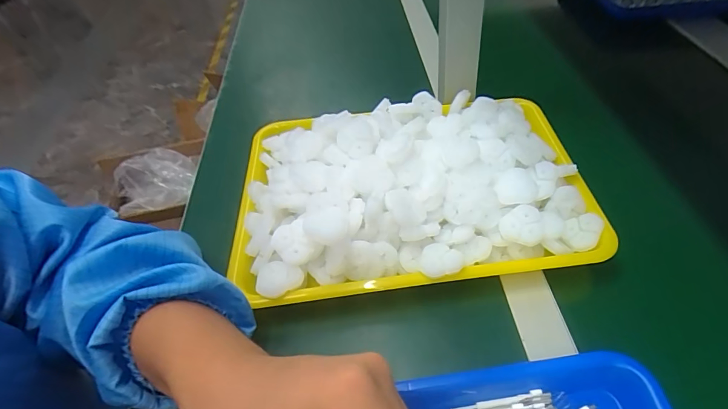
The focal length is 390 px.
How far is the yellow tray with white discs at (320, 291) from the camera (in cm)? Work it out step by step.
Edge pixels: (225, 274), (610, 223)
Actual size ≈ 37.0 cm
Apparent size = √((610 - 225)² + (274 - 223)²) = 388 px
Depth = focal length × actual size / apparent size = 390 × 37.0 / 388 = 37.2 cm
